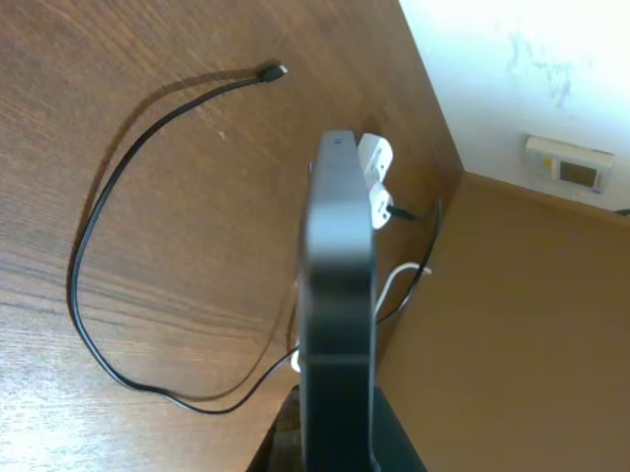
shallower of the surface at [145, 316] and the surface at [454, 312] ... The surface at [145, 316].
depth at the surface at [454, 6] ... 0.501 m.
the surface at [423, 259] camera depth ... 0.925 m.
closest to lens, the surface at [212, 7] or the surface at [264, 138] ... The surface at [212, 7].
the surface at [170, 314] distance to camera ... 0.409 m.
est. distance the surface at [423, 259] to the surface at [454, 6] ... 0.521 m.
